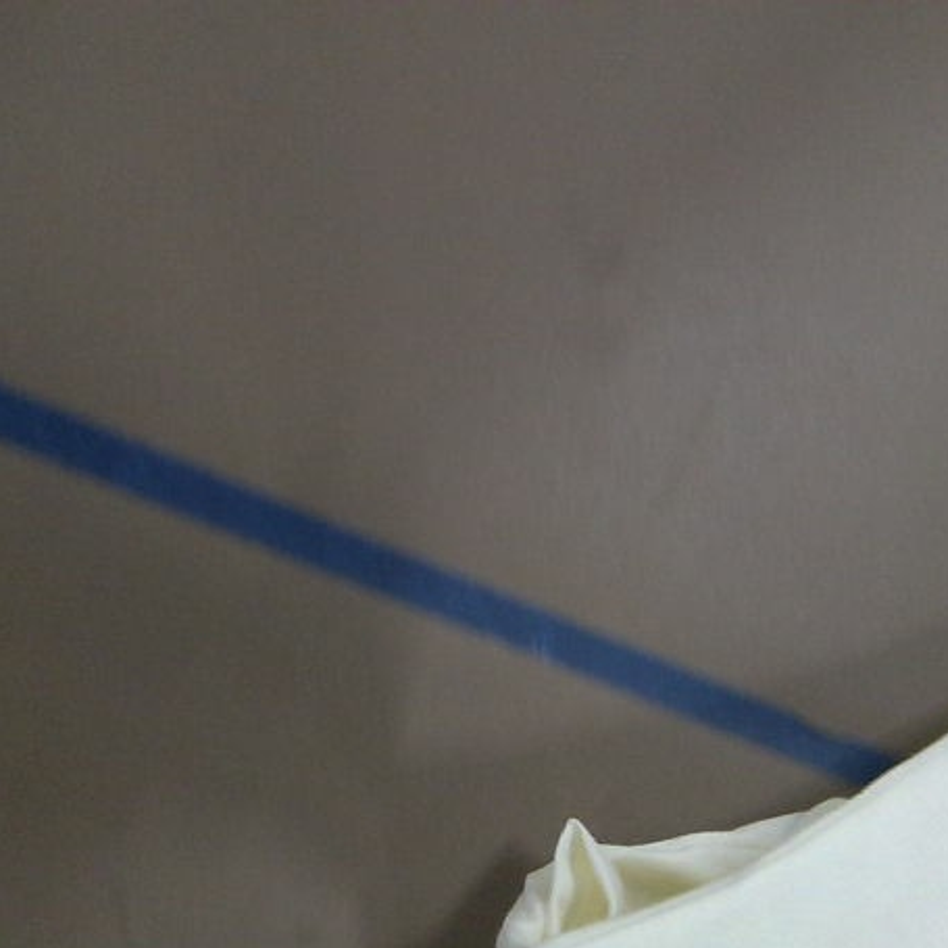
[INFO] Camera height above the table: 19 centimetres
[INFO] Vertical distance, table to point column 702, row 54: 0 centimetres
